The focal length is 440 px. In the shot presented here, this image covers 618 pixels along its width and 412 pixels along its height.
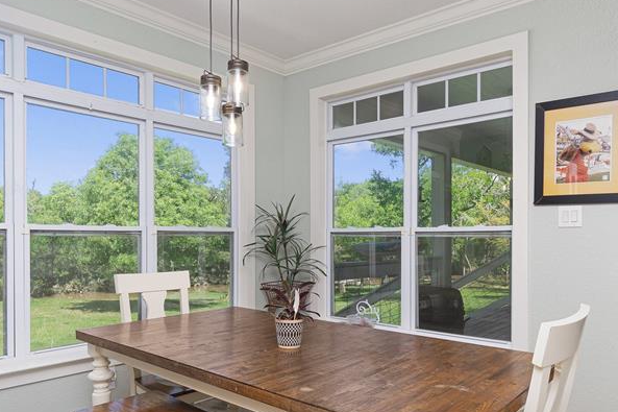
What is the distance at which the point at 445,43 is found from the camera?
3306mm

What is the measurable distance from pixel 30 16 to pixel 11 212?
3.87 feet

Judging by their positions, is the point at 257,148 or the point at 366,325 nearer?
the point at 366,325

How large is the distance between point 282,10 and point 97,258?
2.18 m

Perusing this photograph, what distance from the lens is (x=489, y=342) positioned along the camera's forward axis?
300 centimetres

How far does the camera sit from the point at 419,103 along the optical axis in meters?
3.57

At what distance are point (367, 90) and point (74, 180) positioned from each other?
235cm

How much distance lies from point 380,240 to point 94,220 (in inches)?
86.2

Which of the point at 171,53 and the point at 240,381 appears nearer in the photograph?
the point at 240,381

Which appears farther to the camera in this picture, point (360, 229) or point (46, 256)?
point (360, 229)

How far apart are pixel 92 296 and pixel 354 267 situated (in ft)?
6.81

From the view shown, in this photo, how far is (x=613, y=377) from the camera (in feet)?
7.85

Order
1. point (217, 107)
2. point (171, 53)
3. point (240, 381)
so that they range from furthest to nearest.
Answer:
point (171, 53) > point (217, 107) > point (240, 381)

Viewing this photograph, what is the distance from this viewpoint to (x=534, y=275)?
275 centimetres

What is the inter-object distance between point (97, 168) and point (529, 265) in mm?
2982

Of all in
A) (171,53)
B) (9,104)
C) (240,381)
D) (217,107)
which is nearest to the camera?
(240,381)

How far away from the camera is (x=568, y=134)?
8.84ft

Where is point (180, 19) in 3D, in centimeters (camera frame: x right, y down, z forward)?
(-95, -136, 353)

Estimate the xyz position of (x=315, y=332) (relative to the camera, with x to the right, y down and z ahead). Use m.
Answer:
(0.04, 0.66, 2.21)

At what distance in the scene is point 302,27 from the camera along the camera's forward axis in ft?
11.9

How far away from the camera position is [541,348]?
1058 millimetres

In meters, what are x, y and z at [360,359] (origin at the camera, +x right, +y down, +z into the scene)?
(0.20, 0.61, 1.67)

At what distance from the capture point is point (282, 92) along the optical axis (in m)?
4.37
